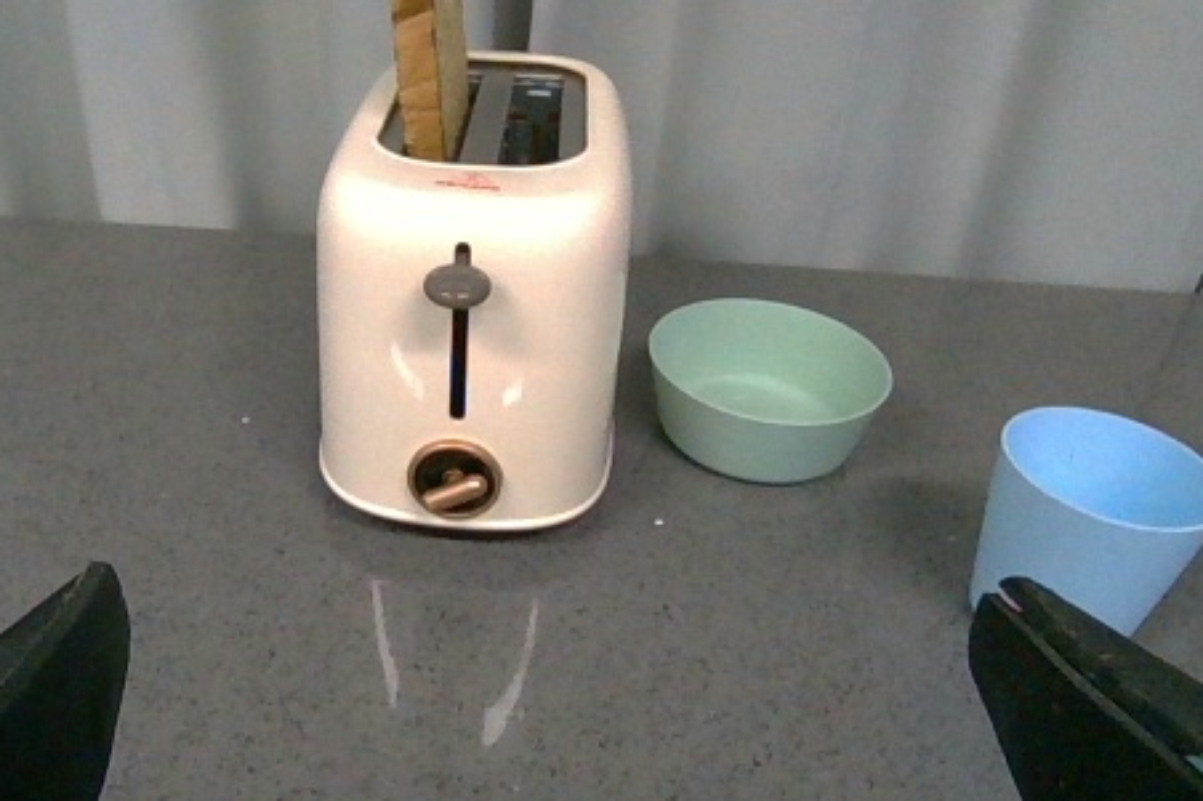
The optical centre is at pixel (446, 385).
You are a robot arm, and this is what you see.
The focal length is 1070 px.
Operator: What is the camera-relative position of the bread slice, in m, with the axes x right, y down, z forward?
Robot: (-0.007, -0.152, 0.423)
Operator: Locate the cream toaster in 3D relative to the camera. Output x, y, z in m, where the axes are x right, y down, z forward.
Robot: (0.011, -0.041, 0.383)
